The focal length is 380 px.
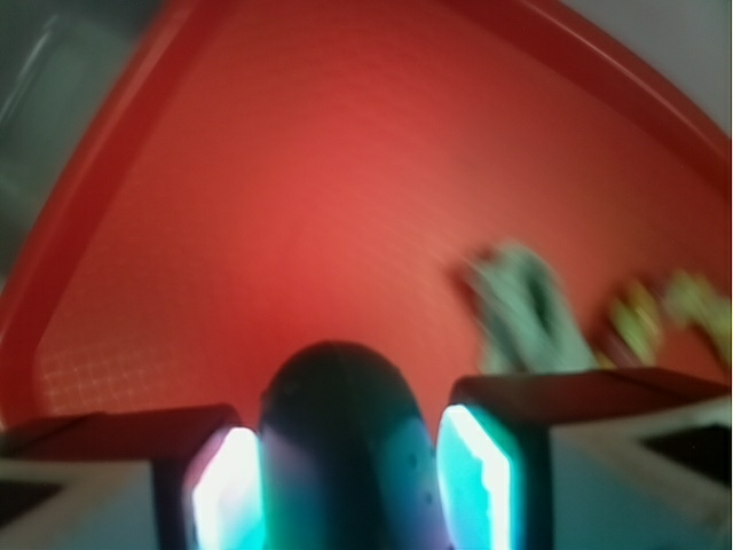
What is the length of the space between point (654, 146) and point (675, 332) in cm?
8.1

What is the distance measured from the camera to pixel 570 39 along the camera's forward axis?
0.448 ft

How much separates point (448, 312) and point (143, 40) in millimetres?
166

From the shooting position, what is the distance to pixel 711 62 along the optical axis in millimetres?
119

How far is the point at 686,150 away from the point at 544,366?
112 mm

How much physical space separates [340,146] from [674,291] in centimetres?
15.4

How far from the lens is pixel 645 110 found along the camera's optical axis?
5.62 inches

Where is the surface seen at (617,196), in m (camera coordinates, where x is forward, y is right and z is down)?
(0.151, 0.112, -0.035)

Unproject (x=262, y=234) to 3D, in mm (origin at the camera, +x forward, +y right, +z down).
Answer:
(150, -34, -18)

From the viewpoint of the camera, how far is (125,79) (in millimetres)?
146

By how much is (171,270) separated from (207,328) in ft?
0.09

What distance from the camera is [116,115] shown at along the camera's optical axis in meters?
0.15

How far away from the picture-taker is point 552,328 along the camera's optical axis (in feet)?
0.47

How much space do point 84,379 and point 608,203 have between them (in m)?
0.23

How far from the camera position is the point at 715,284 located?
152mm

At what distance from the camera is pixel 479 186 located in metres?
0.15

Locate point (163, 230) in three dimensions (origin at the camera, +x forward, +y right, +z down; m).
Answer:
(0.148, -0.074, -0.020)

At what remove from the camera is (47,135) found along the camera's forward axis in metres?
0.15
